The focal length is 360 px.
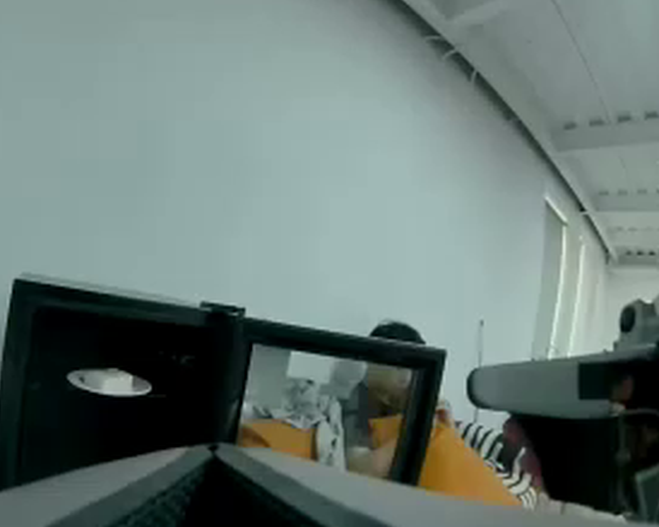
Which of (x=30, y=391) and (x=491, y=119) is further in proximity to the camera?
(x=491, y=119)

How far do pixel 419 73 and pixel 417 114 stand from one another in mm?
302

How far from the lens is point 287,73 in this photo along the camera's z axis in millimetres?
1410

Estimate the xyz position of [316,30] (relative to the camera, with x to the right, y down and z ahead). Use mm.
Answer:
(-9, -1071, 1543)

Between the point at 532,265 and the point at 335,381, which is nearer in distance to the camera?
the point at 335,381

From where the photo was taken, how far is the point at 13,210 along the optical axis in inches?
28.25

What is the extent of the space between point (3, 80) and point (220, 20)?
0.821 metres

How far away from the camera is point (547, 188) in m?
3.614

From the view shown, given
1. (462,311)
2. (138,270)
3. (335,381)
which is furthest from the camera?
(462,311)

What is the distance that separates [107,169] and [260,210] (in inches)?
22.04

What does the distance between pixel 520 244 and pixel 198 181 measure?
2765 millimetres

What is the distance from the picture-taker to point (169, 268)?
1.047m

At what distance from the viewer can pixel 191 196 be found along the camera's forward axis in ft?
3.621

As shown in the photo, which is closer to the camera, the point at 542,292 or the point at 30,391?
the point at 30,391

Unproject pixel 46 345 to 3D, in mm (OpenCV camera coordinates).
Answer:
(-436, 133, 447)

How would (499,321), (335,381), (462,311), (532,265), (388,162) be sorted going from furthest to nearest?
1. (532,265)
2. (499,321)
3. (462,311)
4. (388,162)
5. (335,381)

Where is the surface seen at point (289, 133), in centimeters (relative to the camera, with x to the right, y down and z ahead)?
(-14.0, -51.6, 140.4)

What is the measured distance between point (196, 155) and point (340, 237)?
0.709 metres

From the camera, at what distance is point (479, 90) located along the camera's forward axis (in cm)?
267.3

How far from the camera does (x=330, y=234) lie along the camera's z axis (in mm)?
1539

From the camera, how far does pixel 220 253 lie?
3.855 feet

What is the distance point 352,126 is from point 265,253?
77.4 centimetres

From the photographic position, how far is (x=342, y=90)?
64.38 inches
